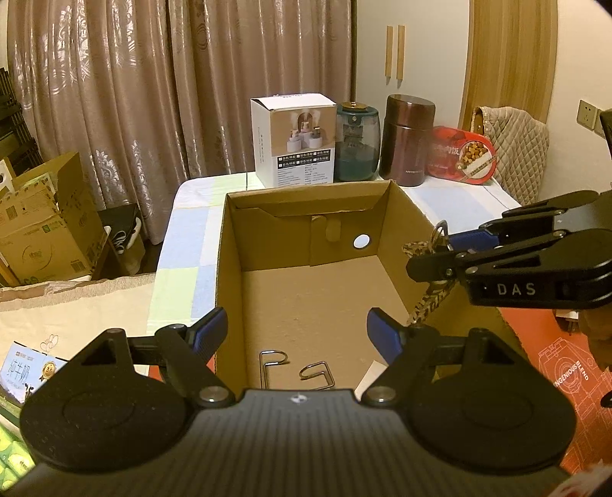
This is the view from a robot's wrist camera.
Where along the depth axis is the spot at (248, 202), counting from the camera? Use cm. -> 33.7
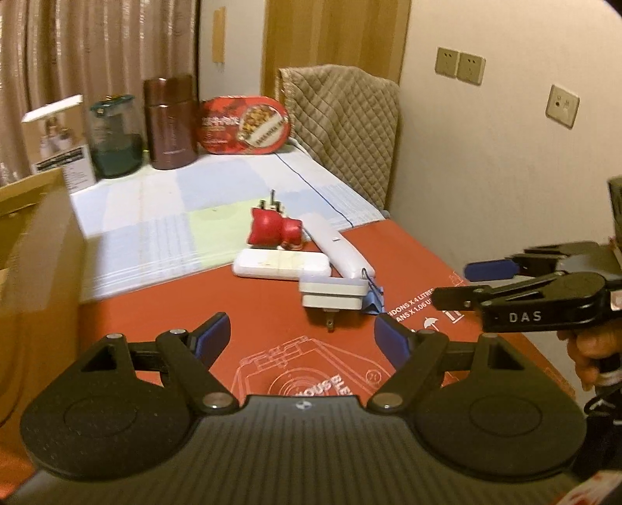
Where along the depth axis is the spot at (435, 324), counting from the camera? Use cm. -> 29.5
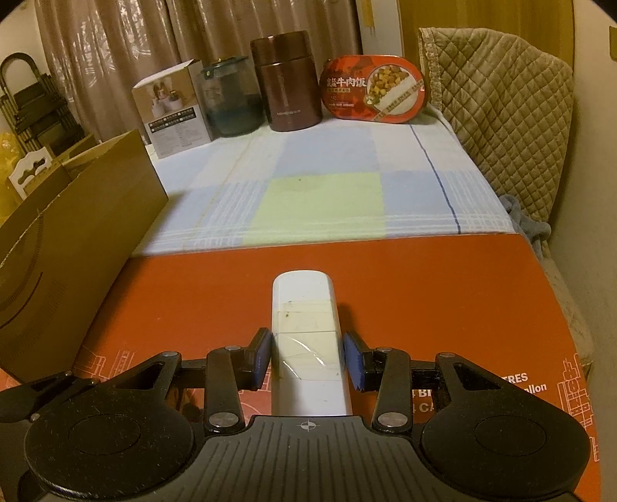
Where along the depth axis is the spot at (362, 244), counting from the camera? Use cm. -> 27.3
